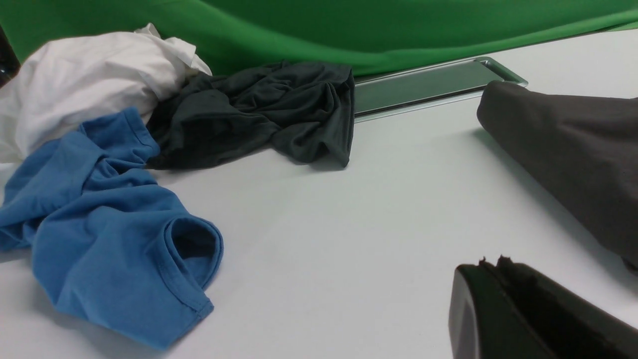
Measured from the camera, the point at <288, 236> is thirty-nine centimetres away.
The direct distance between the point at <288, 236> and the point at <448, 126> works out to twenty-three centimetres.
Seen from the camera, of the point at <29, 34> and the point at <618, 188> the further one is the point at <29, 34>.
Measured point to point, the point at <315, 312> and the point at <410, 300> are seven centimetres apart.
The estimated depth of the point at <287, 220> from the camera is forty centimetres.
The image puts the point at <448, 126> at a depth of fifty centimetres.
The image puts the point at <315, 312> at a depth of thirty-one centimetres.
